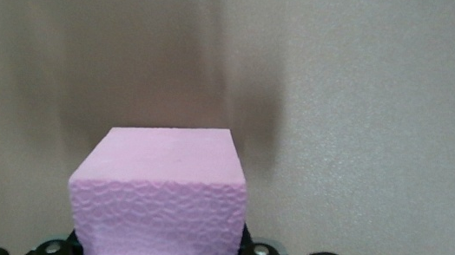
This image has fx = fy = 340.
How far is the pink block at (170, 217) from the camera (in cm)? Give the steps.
Actual size ≈ 5.7 cm
Opposite edges: (74, 217), (244, 217)
Apparent size = 244 − 74 = 170 px
Depth = focal length × actual size / apparent size = 340 × 5.7 / 170 = 11.4 cm
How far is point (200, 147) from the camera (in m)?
0.142
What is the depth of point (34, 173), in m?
0.186
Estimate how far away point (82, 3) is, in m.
0.161
